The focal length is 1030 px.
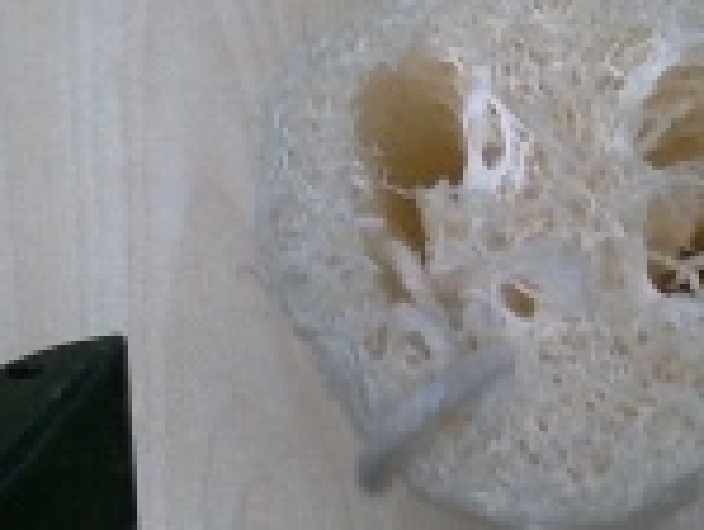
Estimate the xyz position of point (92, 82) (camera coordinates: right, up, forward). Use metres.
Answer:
(-0.047, 0.033, 0.193)

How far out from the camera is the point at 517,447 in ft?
0.31

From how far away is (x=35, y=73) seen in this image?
19.5cm

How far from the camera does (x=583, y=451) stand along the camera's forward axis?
0.09 metres

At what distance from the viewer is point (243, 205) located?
184 millimetres

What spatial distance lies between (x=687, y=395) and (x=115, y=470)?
0.173ft

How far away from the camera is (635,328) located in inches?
3.70

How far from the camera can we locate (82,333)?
18.5cm

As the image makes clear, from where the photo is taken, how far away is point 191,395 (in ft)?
0.59

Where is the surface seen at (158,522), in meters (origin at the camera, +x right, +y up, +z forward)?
(-0.033, -0.044, 0.177)

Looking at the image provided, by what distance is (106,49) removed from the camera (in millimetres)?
193

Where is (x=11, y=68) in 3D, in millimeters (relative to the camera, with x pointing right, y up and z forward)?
(-62, 36, 195)

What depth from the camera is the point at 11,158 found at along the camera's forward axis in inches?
7.58
